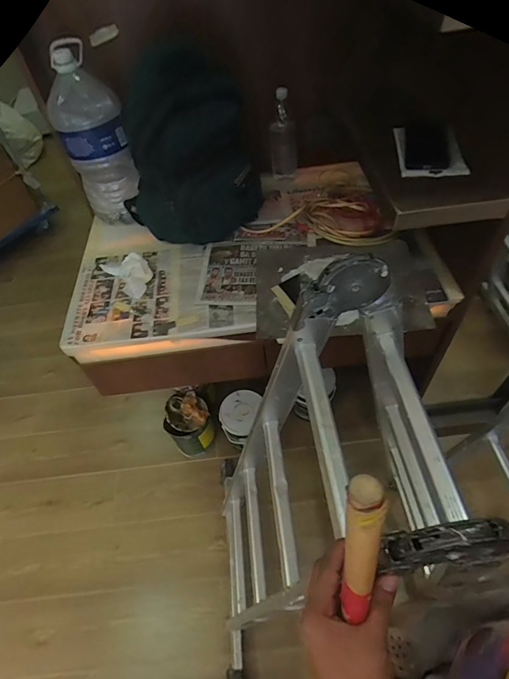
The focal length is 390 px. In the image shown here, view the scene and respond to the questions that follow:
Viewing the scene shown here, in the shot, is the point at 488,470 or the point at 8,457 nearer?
the point at 488,470

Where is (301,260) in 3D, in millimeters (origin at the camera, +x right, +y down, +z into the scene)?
(122, -204, 996)

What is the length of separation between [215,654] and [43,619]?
1.953ft

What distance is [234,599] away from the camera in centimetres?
114.8

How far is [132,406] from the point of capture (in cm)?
165.5

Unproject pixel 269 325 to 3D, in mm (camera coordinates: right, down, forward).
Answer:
(33, -31, 863)

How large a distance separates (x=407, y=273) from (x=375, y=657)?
30.04 inches

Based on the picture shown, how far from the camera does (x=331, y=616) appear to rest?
36.2 centimetres

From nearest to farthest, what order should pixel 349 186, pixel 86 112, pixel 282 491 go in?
pixel 282 491 → pixel 86 112 → pixel 349 186

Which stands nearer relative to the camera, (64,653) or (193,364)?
(193,364)

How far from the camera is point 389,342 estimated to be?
61.6 centimetres

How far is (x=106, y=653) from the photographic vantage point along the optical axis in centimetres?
122.0

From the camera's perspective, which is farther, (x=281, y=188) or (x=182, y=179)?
(x=281, y=188)

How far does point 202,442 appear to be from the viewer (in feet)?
4.940

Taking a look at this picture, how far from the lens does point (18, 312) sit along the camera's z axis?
7.489ft

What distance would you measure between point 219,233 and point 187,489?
975 millimetres

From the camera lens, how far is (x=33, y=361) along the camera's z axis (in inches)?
85.69

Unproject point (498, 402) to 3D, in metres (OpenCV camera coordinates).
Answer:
(0.928, 0.240, 1.466)

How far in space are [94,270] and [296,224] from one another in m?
0.571

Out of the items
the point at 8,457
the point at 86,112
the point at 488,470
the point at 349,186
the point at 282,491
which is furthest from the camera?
the point at 8,457

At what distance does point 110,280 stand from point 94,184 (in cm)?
29.8

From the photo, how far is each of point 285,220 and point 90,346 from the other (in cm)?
62.9

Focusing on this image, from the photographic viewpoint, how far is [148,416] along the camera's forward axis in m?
1.658
